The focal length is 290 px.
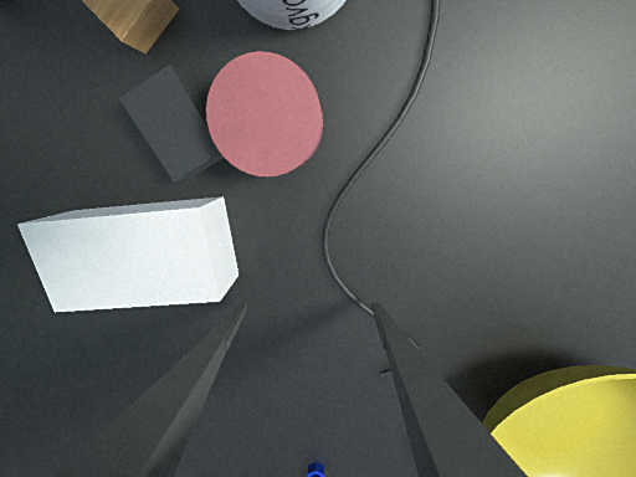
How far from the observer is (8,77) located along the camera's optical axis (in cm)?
15.0

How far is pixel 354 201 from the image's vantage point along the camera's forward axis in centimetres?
16.2

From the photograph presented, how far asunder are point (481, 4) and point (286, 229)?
0.474 feet

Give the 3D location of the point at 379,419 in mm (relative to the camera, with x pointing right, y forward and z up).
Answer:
(45, 210, -133)

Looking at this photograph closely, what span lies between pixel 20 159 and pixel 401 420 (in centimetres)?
29.6

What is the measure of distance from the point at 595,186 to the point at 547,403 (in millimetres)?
146

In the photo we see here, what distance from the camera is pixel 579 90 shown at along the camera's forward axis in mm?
141

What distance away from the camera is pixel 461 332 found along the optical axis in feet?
0.607

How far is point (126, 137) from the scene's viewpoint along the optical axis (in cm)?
15.7

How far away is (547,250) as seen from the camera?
16.6 cm

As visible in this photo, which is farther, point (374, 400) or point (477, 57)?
point (374, 400)

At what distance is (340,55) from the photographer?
5.54 inches

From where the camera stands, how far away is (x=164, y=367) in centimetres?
20.4

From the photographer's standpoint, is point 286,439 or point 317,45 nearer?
point 317,45

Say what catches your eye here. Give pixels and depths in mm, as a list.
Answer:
- bowl (570, 422): 198 mm
- block (134, 255): 143 mm
- nut (316, 470): 220 mm
- cylinder (263, 114): 123 mm

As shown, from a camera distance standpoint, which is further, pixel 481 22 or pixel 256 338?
pixel 256 338

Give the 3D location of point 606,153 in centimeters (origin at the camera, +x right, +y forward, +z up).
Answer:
(15.1, 14.9, 4.4)

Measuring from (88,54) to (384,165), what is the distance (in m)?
0.163
